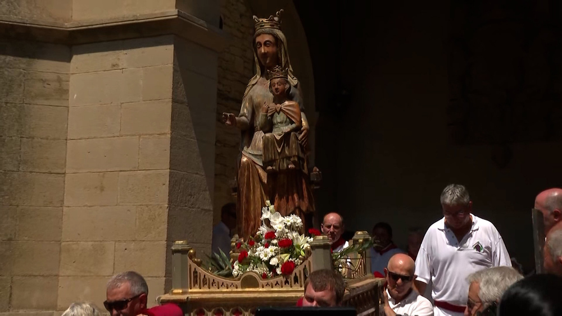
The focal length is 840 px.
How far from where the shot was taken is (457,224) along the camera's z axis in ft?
16.9

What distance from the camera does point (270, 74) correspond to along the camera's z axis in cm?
652

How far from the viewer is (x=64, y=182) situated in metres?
7.60

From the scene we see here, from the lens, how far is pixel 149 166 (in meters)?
7.21

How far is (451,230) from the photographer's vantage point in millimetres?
5262

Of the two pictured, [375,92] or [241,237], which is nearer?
[241,237]

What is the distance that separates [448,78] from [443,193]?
30.8 feet

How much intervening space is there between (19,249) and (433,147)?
8.42 m

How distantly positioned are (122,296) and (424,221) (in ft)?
33.7

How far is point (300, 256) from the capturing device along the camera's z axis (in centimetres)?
570

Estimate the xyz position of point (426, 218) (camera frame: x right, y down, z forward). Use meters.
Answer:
(2.41, 1.01, 13.89)

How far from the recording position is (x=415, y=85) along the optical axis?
1437cm

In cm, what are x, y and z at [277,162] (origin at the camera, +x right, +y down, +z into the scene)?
(-3, 3, 624)

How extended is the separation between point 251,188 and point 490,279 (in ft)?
10.7

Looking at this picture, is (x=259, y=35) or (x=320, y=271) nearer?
(x=320, y=271)

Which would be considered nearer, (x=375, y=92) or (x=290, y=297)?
(x=290, y=297)

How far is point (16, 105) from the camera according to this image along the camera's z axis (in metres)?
7.48

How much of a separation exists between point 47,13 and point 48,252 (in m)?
2.19

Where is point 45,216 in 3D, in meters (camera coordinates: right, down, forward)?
(-2.11, 0.52, 7.49)

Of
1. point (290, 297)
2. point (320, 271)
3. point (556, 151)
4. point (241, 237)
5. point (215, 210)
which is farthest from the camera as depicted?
point (556, 151)

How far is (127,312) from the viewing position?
4.11 metres

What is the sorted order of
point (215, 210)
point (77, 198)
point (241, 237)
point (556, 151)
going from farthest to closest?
point (556, 151) > point (215, 210) > point (77, 198) > point (241, 237)

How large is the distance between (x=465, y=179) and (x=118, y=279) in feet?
34.1
